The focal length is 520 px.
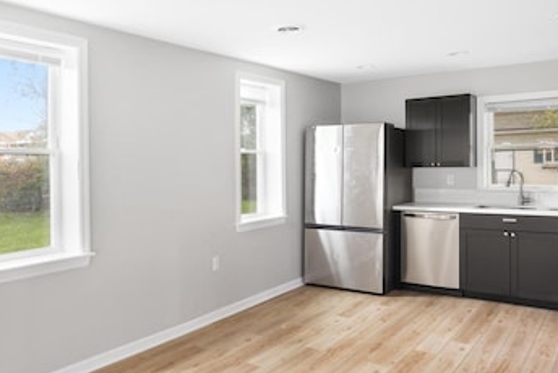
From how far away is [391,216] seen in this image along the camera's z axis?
5.41 m

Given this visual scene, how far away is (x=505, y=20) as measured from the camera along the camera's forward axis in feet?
11.8

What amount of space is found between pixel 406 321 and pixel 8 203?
3.22m

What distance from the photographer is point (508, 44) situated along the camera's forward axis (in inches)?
171

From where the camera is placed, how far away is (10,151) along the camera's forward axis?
123 inches

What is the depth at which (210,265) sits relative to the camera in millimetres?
4490

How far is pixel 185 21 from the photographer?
3.47 meters

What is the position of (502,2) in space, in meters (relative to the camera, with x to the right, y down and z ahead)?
(1.37, -1.13, 3.17)

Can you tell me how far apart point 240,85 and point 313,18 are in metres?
1.56

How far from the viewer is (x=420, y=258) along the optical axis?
17.7ft

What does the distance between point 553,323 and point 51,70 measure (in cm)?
438

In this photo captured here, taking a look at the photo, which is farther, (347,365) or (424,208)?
(424,208)

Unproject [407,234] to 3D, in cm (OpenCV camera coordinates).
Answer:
(135, 50, 544)

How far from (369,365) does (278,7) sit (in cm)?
243

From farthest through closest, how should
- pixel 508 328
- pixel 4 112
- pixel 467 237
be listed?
pixel 467 237 > pixel 508 328 > pixel 4 112

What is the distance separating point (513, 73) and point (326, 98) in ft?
6.63

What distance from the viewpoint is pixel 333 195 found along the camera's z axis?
18.2ft

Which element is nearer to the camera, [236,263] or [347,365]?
[347,365]

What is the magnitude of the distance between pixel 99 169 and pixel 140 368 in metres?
1.38

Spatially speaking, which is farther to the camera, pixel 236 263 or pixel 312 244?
pixel 312 244

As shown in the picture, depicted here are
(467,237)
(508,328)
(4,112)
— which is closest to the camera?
(4,112)

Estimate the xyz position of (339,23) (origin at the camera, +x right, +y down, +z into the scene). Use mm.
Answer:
(425, -1140, 3597)

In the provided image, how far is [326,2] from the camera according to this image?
3.12 metres
